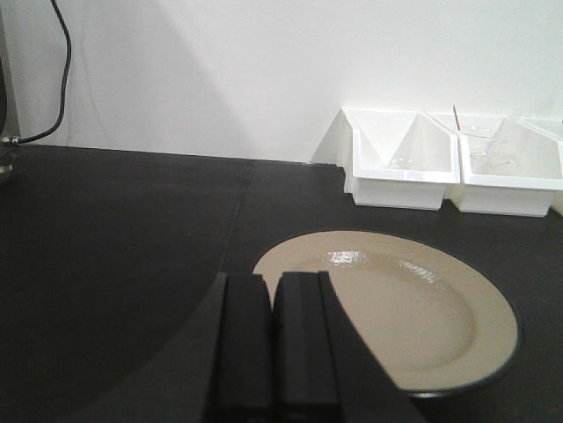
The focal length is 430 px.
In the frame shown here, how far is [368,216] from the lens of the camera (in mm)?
640

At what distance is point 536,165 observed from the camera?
696 millimetres

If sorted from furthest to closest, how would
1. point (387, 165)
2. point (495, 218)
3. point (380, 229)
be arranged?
point (387, 165) → point (495, 218) → point (380, 229)

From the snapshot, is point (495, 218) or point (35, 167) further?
point (35, 167)

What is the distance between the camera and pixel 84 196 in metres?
0.662

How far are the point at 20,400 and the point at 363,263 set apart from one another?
312 millimetres

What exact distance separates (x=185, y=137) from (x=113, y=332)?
21.12 inches

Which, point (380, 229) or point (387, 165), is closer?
point (380, 229)

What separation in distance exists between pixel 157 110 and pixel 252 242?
16.74 inches

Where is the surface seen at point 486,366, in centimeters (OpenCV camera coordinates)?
(14.9, 11.9, 30.6)

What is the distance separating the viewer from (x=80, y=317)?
1.331ft

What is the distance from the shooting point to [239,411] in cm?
7.5

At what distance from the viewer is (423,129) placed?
2.542 ft

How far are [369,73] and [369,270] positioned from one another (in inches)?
19.04

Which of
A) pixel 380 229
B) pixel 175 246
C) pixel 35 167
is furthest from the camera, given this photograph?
pixel 35 167

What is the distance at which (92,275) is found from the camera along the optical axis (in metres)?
0.470

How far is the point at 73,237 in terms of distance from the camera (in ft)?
1.786

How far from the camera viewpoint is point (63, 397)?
1.058 feet

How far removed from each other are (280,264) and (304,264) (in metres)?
0.026

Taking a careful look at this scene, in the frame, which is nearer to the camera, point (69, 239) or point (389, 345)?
point (389, 345)

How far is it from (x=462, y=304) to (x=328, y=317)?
0.334 m

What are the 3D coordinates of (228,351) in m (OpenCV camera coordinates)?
(-0.008, 0.032, 0.089)

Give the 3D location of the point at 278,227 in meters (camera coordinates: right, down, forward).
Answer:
(0.011, 0.046, 0.592)
